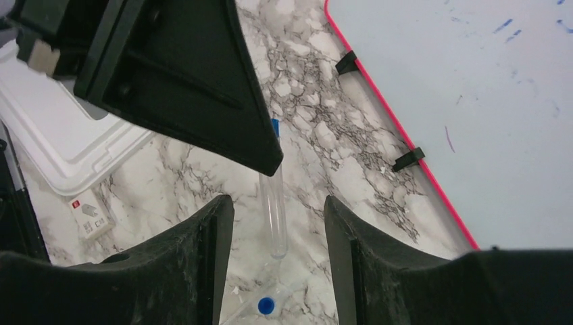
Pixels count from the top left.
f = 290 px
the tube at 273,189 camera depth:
14.2 in
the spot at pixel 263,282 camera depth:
12.9 in
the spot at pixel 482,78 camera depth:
11.2 in
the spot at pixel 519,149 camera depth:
10.4 in
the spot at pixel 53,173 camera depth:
14.5 in
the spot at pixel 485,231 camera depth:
11.3 in
